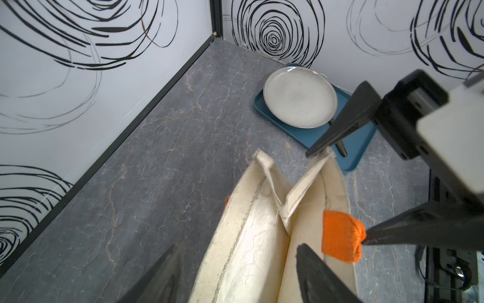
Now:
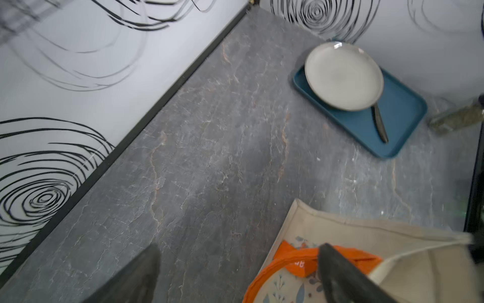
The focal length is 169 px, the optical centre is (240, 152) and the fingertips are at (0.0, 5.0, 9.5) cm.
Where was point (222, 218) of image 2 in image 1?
[184, 250]
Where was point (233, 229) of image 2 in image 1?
[195, 262]
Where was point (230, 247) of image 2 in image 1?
[192, 283]
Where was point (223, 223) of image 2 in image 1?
[185, 256]
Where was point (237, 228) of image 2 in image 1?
[199, 260]
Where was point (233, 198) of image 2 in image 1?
[196, 227]
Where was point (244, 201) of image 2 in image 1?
[207, 229]
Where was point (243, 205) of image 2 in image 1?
[206, 234]
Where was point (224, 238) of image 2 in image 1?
[185, 274]
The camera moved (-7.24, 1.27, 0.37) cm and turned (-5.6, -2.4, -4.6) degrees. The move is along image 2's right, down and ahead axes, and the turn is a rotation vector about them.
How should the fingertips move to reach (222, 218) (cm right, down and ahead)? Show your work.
In image 1: (184, 250)
Lens distortion: small
Without the rotation = (184, 250) rotated by (5.6, 2.4, 4.6) degrees = (188, 224)
Shift in x = 188 − 222 = -34 px
Pixels from centre = 188 − 240 = -52 px
Depth = (focal length × move right − pixels from centre × move ahead) ÷ shift = (169 × (-7.24) − (-52) × 0.37) ÷ (-34) = (-1223.56 − (-19.24)) ÷ (-34) = -1204.32 ÷ (-34) = 35.4 cm
Right of the camera ≈ -3.8 cm
Down from the camera ≈ 12.7 cm
Offset = (right, down, depth) − fingertips = (-3.8, 12.7, 35.4) − (0.0, 5.0, 9.5) = (-3.8, 7.7, 25.9) cm
Between the fingers? no
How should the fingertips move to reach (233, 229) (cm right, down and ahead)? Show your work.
In image 1: (195, 262)
Lens distortion: small
Without the rotation = (195, 262) rotated by (5.6, 2.4, 4.6) degrees = (197, 235)
Shift in x = 197 − 233 = -36 px
Pixels from centre = 197 − 240 = -43 px
Depth = (focal length × move right − pixels from centre × move ahead) ÷ shift = (169 × (-7.24) − (-43) × 0.37) ÷ (-36) = (-1223.56 − (-15.91)) ÷ (-36) = -1207.65 ÷ (-36) = 33.5 cm
Right of the camera ≈ -1.4 cm
Down from the camera ≈ 14.2 cm
Offset = (right, down, depth) − fingertips = (-1.4, 14.2, 33.5) − (0.0, 5.0, 9.5) = (-1.4, 9.2, 24.0) cm
Between the fingers? no
